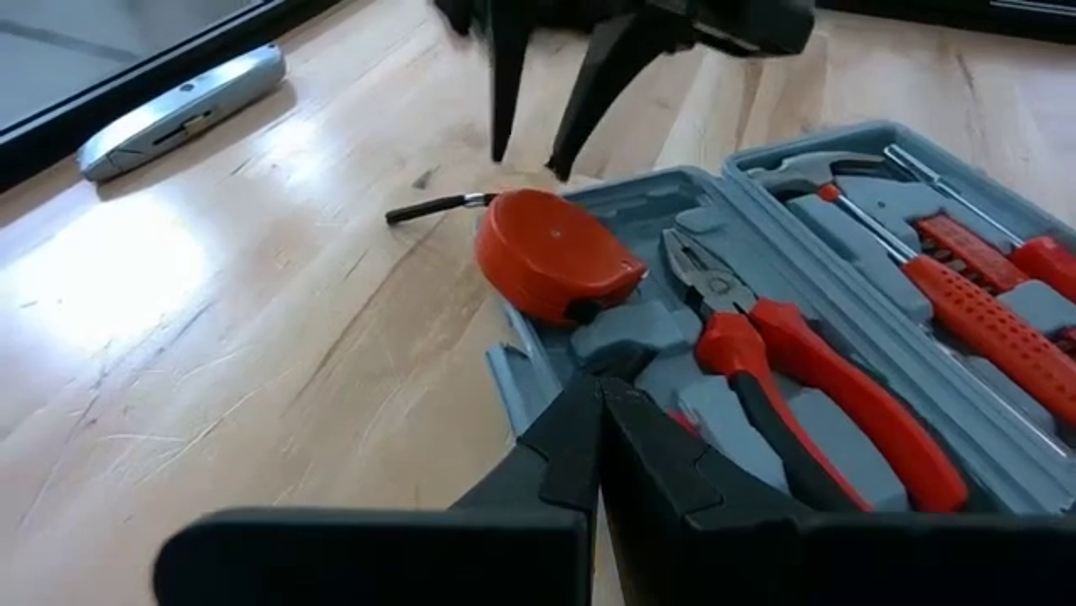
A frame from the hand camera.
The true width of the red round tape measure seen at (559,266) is six centimetres.
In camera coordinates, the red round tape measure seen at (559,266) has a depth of twenty-one centimetres.
